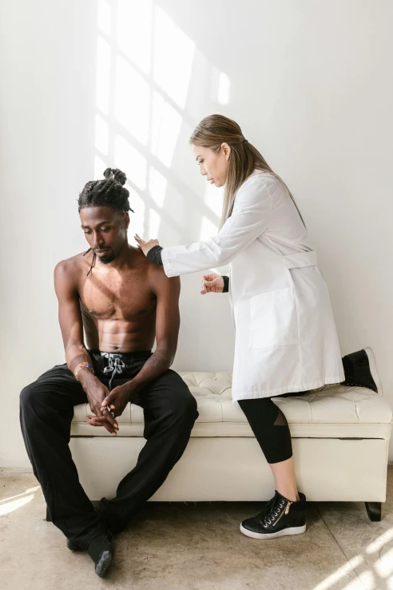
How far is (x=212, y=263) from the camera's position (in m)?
2.20

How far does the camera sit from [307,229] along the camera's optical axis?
2.99 metres

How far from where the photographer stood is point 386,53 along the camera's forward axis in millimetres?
2899

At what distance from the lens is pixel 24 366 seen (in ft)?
9.77

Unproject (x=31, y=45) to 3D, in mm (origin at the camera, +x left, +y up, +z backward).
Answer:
(794, 1202, -2838)

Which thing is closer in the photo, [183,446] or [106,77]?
[183,446]

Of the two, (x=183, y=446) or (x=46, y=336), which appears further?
(x=46, y=336)

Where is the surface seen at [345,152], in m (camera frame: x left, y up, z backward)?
(-0.75, 0.71, -2.94)

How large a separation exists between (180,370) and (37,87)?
1574 millimetres

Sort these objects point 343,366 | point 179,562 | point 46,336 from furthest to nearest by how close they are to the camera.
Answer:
point 46,336 → point 343,366 → point 179,562

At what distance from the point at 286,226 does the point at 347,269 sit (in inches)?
33.4

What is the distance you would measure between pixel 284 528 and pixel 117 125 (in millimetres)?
1981

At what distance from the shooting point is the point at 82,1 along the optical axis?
9.33 ft

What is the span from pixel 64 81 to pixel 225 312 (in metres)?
1.39

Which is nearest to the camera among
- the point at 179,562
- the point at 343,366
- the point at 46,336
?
the point at 179,562

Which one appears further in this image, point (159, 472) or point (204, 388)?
point (204, 388)

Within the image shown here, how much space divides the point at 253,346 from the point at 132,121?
1340 millimetres

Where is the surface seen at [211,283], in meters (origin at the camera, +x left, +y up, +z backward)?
(-0.06, 0.05, -2.54)

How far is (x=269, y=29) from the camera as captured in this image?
9.43 ft

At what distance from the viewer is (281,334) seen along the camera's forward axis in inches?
88.0

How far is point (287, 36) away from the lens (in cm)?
288

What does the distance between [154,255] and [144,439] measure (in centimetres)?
74

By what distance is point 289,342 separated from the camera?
224 centimetres
